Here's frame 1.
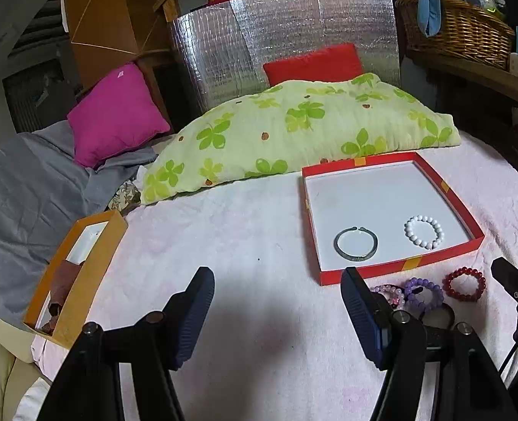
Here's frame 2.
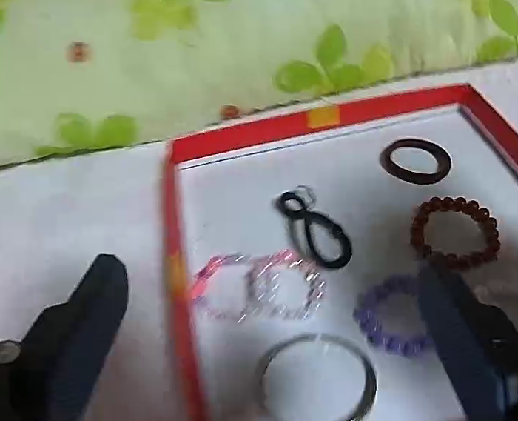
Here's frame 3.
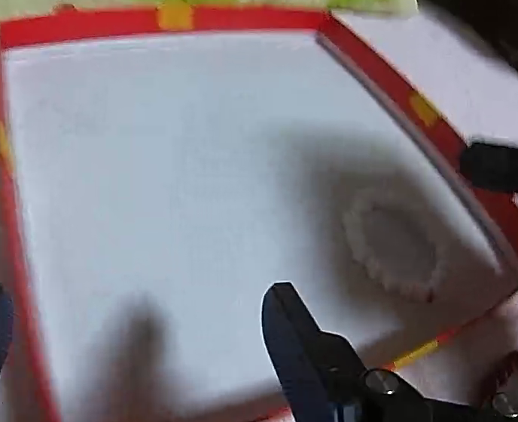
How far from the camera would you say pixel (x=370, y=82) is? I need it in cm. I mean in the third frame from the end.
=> About 64.7 cm
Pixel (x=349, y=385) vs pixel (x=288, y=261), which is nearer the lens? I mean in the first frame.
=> Pixel (x=349, y=385)
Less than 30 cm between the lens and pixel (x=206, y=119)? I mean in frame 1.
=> No
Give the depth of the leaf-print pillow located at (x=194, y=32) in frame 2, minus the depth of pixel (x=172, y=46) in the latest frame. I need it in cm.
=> 5.6 cm
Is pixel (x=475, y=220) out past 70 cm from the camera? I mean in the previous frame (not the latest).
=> No
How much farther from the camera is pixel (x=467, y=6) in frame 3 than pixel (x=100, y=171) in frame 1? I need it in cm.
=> 19.8 cm
